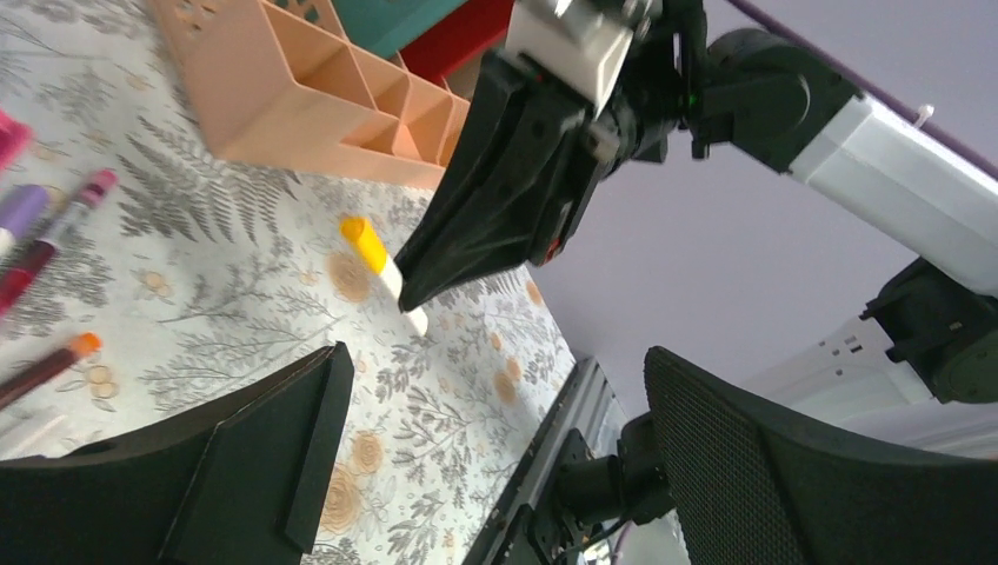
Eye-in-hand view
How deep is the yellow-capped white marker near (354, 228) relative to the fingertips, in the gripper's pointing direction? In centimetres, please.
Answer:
6.5
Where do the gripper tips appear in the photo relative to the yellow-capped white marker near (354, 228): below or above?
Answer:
below
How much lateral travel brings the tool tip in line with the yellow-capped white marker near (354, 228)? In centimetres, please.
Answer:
left 5.6
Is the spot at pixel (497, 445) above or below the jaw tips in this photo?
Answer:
below
